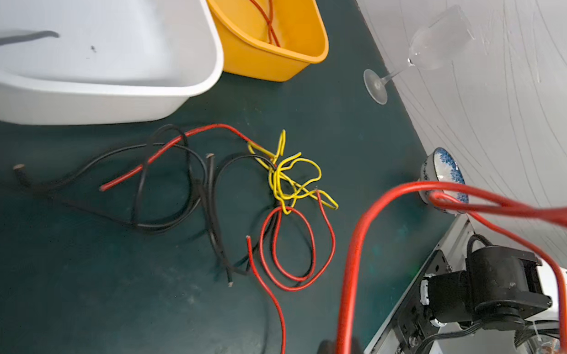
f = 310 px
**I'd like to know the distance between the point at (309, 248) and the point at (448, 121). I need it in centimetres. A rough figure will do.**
About 47 centimetres.

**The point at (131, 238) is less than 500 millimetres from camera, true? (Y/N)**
Y.

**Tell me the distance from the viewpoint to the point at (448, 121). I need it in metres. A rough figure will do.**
About 0.62 metres.

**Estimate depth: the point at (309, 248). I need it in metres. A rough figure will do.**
About 0.33 metres.

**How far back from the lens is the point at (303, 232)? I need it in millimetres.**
About 334 millimetres.

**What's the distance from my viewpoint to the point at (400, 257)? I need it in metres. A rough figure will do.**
About 0.43 metres.

